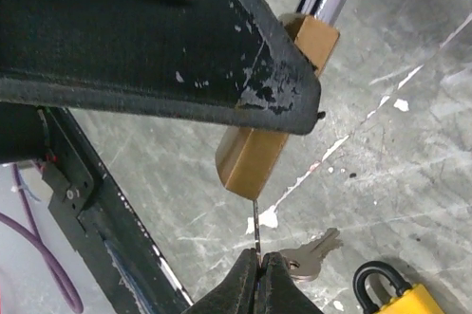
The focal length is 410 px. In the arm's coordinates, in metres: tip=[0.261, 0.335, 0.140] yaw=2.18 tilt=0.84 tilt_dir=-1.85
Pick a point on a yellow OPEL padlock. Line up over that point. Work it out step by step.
Yellow OPEL padlock: at (413, 304)
Going straight down, the gripper lands at: (392, 194)
Error right in the image ≈ 0.024 m
Error up in the image ≈ -0.057 m
Image right, in the arm's axes = (cos(yaw), sin(yaw)) = (cos(2.18), sin(2.18)) = (-0.572, 0.820)
Image up, in the arm's axes = (-sin(yaw), cos(yaw)) = (-0.820, -0.572)
Move = error right · image right + error up · image up = 0.024 · (-0.572, 0.820) + (-0.057) · (-0.820, -0.572) = (0.033, 0.052) m
Goal = tip + move = (0.261, 0.335) + (0.033, 0.052) = (0.294, 0.387) m
Distance to move = √(0.033² + 0.052²) = 0.062 m
Lined up before moving (within 0.02 m)? 0.062 ≥ 0.02, so no
